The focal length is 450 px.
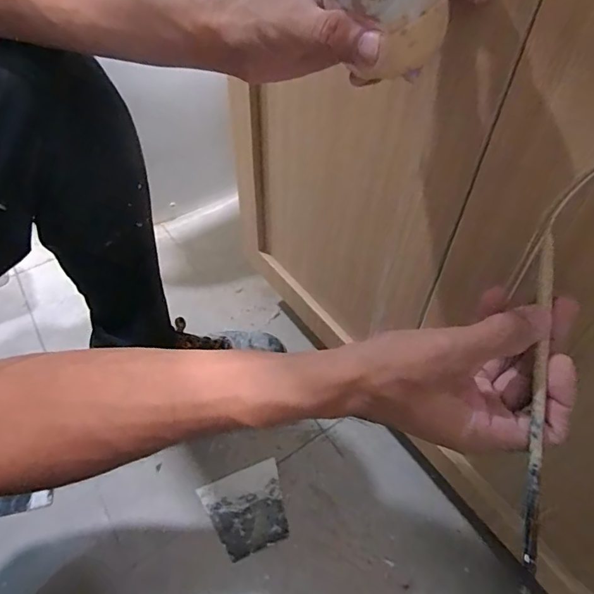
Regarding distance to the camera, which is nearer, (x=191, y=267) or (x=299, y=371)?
(x=299, y=371)

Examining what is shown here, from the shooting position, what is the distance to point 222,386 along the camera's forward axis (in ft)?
0.933

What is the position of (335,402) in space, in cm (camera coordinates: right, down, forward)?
(2.3, 6.2, 27.4)

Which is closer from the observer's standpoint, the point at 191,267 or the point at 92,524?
the point at 92,524

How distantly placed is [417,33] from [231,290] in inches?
26.43

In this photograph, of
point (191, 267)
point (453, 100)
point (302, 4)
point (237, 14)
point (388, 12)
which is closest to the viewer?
point (388, 12)

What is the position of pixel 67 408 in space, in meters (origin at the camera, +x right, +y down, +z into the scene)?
(-0.142, 0.068, 0.276)

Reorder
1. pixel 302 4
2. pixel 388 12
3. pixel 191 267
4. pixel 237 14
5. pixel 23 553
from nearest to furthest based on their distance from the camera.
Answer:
pixel 388 12 → pixel 302 4 → pixel 237 14 → pixel 23 553 → pixel 191 267

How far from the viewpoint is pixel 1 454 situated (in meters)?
0.267

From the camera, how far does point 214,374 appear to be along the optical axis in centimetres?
29.0

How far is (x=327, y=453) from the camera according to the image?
0.662 metres

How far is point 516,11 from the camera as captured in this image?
24.3 centimetres

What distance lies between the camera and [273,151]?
546 mm

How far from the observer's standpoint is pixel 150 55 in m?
0.306

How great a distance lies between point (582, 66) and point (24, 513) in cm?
74.5

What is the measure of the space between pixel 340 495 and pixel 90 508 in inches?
13.10

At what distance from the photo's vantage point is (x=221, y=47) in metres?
0.275

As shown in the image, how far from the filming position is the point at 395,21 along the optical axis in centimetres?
21.3

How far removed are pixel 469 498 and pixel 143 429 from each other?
0.400 metres

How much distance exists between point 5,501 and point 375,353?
23.37 inches

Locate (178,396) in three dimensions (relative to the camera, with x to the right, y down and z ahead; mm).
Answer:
(-73, 61, 280)

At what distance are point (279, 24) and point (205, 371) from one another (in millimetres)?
210
